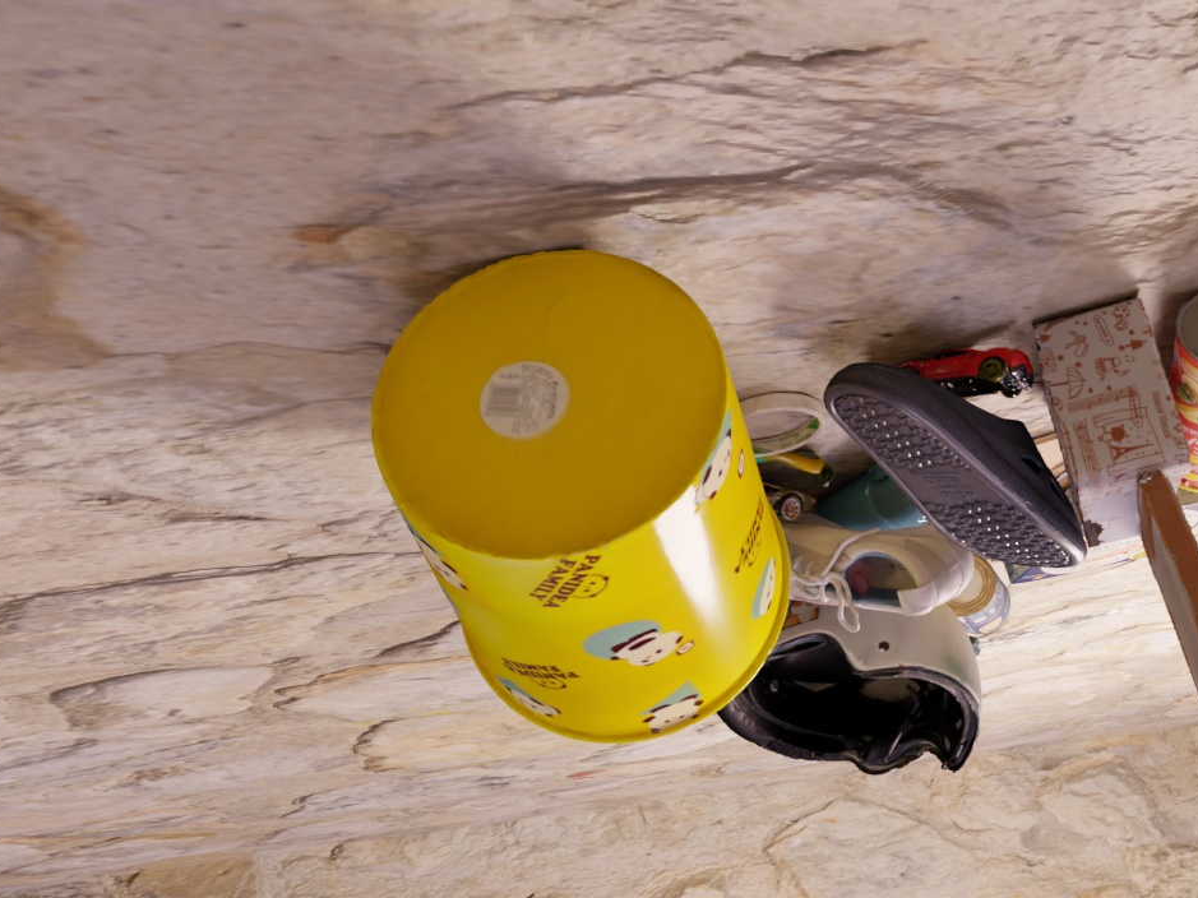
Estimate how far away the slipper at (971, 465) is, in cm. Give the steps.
Opposite edges: (869, 362), (1059, 568)
Real size across the line of sight ≈ 19.8 cm
Size in pixels = √((1059 − 869)² + (568 − 362)²) = 280 px
Focal length ≈ 1170 px
Depth = focal length × real size ÷ size in pixels = 1170 × 19.8 ÷ 280 = 82.7 cm
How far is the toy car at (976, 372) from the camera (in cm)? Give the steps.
Opposite edges: (901, 366), (1033, 367)
Real size across the line of sight ≈ 9.3 cm
Size in pixels = √((1033 − 901)² + (367 − 366)²) = 132 px
Depth = focal length × real size ÷ size in pixels = 1170 × 9.3 ÷ 132 = 82.4 cm
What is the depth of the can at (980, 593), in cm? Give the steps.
Opposite edges: (996, 572), (964, 629)
Real size across the line of sight ≈ 7.4 cm
Size in pixels = √((996 − 964)² + (629 − 572)²) = 65 px
Depth = focal length × real size ÷ size in pixels = 1170 × 7.4 ÷ 65 = 133.2 cm
